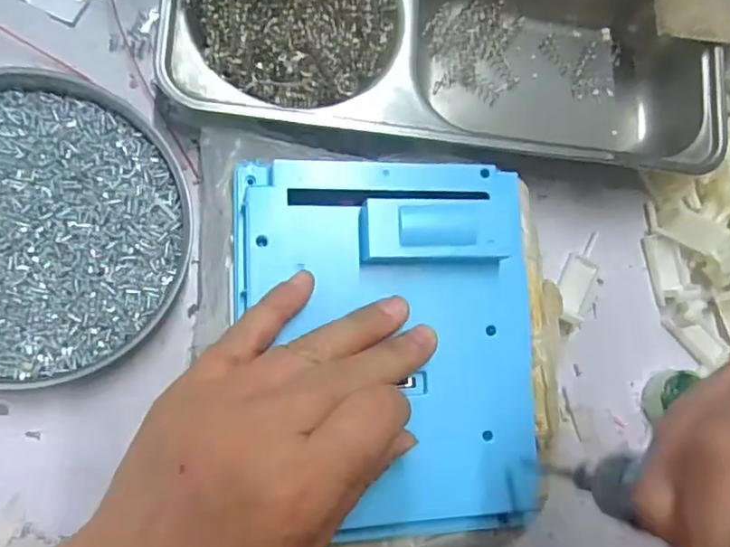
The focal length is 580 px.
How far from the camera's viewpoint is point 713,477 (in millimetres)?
129

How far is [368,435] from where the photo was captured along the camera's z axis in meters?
0.19

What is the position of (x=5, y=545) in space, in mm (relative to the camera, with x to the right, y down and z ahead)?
(-159, 120, 257)

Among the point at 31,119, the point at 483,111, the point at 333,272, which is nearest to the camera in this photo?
the point at 333,272

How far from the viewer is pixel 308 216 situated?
0.24 meters

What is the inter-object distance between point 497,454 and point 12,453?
0.707ft

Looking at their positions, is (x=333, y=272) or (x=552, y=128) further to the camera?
(x=552, y=128)

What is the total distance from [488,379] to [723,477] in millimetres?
126

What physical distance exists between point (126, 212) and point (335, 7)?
137 mm

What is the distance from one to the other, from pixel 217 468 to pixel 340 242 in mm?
106

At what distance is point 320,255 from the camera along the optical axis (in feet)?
0.80

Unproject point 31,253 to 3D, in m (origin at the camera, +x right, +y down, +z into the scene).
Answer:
(-0.152, -0.009, 0.269)

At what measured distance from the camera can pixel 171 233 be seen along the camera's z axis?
0.28 m

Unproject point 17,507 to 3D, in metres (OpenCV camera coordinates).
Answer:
(-0.155, 0.105, 0.261)

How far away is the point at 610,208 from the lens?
33.9 centimetres

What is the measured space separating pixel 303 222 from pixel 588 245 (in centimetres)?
17.3

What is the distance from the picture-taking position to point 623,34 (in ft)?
1.13

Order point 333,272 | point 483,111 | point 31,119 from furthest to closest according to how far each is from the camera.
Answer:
point 483,111
point 31,119
point 333,272

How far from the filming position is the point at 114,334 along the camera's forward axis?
26.8cm

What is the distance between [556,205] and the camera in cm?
33.3

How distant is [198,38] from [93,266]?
115 millimetres
